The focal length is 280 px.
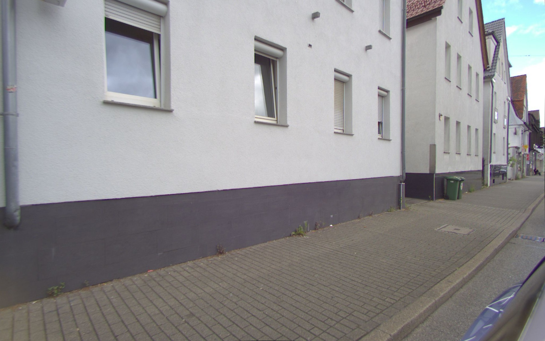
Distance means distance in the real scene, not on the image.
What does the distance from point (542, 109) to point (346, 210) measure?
70.2m

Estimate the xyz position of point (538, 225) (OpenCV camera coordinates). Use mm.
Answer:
(6871, 1433, 7185)

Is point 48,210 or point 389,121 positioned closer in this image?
point 48,210

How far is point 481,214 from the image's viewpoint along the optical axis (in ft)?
27.4

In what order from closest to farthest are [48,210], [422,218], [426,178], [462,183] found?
[48,210] < [422,218] < [426,178] < [462,183]

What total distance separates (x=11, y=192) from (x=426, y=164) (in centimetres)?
1241

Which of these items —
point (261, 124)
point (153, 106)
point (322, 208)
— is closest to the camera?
point (153, 106)

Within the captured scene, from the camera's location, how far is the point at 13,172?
263cm

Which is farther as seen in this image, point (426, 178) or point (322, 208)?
point (426, 178)

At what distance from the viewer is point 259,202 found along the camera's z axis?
16.0ft

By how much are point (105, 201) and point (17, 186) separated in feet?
2.60

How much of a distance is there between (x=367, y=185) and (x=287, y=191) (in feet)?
10.4

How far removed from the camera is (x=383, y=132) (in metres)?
8.63

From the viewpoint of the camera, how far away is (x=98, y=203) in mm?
3205

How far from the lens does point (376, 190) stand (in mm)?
7883

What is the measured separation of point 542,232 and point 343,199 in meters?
4.61

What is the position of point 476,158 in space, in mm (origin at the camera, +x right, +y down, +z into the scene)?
(11450, -466, 15533)

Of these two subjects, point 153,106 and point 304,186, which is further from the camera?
point 304,186

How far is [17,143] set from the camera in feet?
8.90

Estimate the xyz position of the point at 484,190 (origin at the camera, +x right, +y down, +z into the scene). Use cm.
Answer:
(1153, 120, 1506)

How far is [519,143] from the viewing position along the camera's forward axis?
31.5m

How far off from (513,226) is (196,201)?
290 inches

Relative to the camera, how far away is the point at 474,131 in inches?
598
